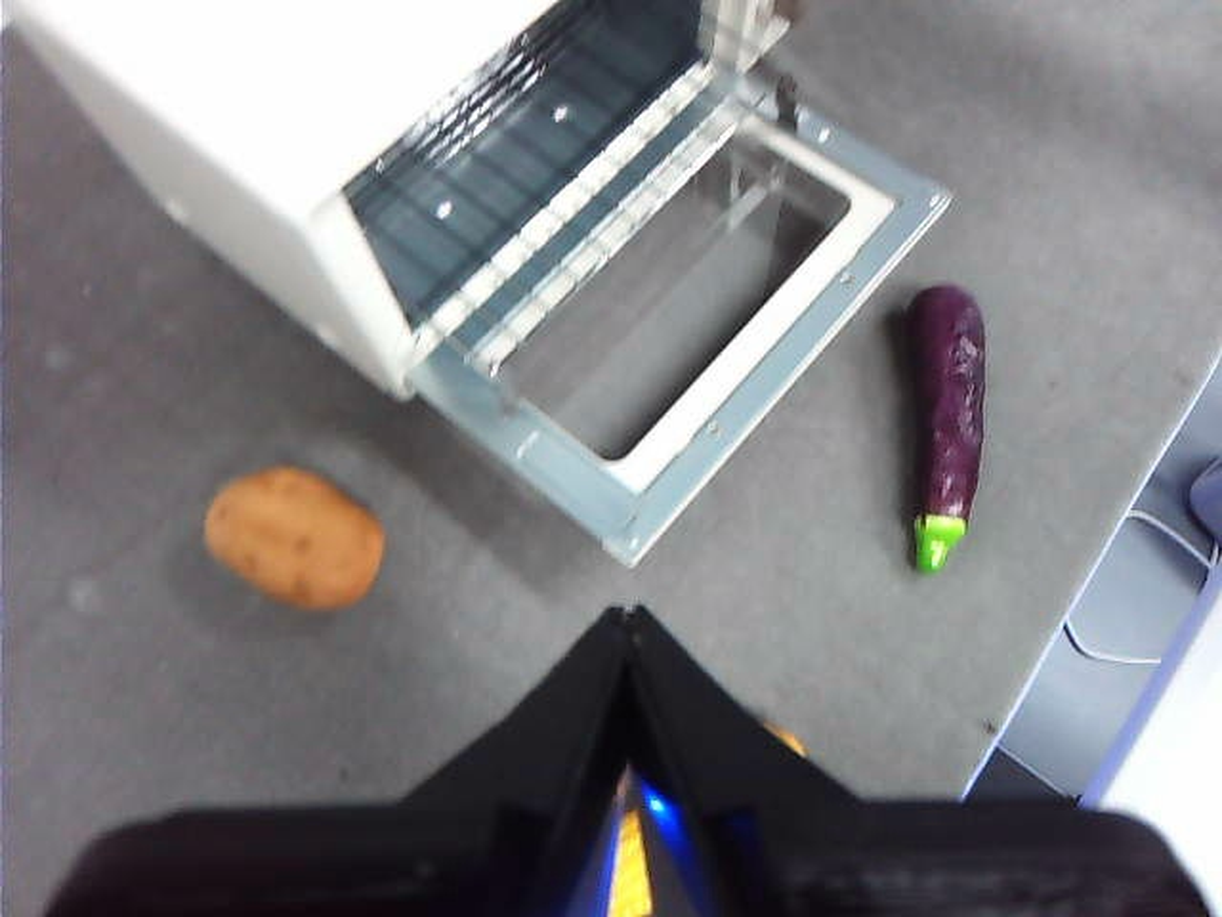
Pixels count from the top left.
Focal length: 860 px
> I'm about to grab the potato. How wide is it?
approx. 9.1 cm
> How far apart are the potato at pixel x=296, y=541 and the oven at pixel x=384, y=134 in real space, point to point?
approx. 20.7 cm
> Quick one: depth of the oven?
approx. 32.6 cm
